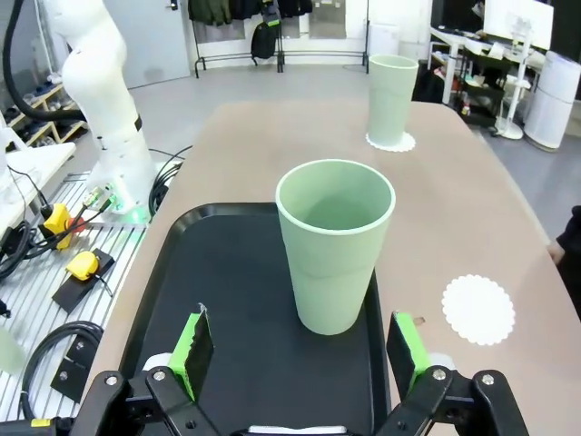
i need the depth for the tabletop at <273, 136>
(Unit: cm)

63 cm

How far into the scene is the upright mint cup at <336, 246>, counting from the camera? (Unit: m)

0.21 m

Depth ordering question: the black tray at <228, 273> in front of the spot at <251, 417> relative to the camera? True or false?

False

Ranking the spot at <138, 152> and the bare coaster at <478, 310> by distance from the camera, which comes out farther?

The spot at <138, 152>

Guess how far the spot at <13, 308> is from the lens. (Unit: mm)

512 mm

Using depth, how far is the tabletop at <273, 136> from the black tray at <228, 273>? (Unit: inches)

13 in

